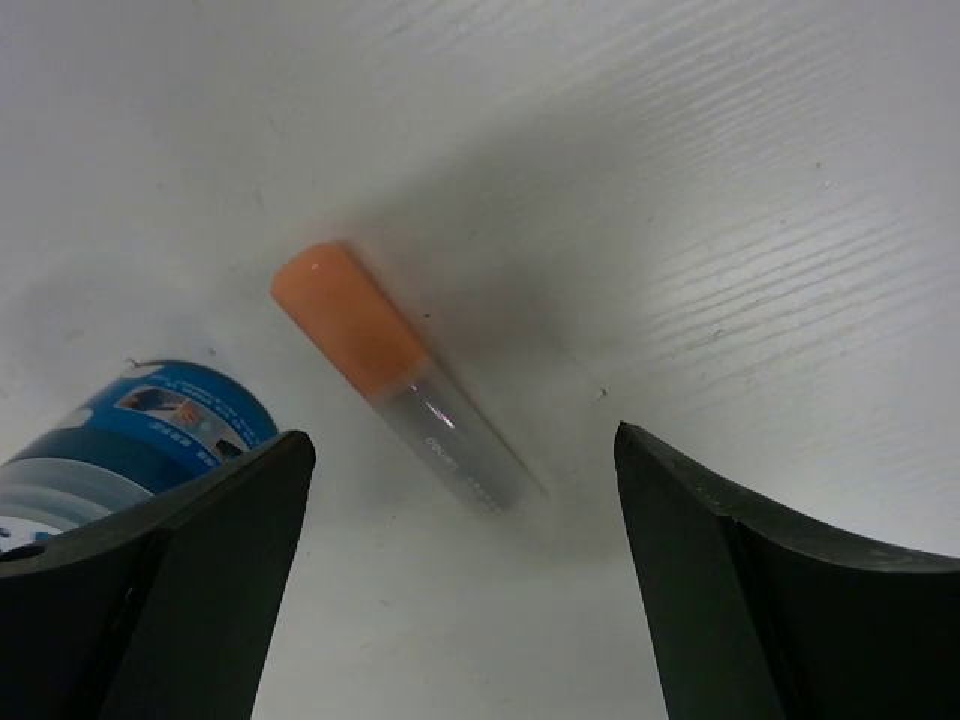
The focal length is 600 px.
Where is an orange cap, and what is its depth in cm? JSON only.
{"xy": [324, 288], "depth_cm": 16.3}
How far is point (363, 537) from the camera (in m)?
0.223
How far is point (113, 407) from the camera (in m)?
0.169
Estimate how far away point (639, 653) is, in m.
0.239
